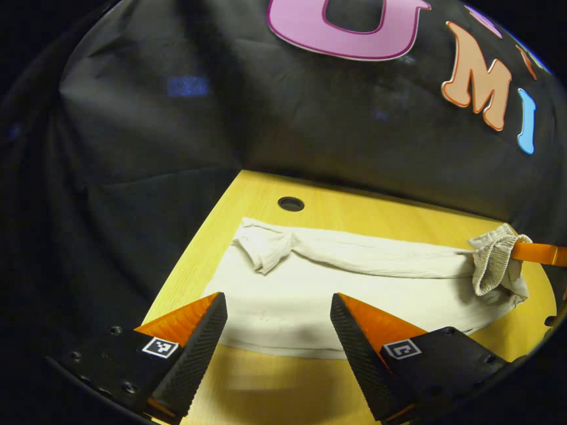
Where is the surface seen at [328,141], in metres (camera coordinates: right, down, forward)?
(0.092, -0.163, 0.402)

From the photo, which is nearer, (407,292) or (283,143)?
(407,292)

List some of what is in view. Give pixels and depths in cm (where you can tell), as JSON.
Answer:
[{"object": "trousers", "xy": [324, 290], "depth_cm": 24.3}, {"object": "gathered waistband", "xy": [496, 266]}]

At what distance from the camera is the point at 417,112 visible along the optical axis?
32.1 cm

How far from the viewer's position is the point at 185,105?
323mm

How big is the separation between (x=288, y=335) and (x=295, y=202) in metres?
0.275

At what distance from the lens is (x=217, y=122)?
382 millimetres

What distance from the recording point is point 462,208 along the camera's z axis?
0.471m

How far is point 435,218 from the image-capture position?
17.12 inches

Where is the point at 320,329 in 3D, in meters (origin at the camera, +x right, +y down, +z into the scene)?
(0.040, 0.146, 0.197)

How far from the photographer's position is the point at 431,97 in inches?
11.35

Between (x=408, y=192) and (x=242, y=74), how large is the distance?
0.482 meters

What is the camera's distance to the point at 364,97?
32.3cm

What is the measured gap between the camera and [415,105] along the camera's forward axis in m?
0.311

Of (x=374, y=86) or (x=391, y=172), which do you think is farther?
(x=391, y=172)

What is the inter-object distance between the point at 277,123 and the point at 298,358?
1.411 ft

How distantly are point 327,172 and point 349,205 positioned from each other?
10.0 cm
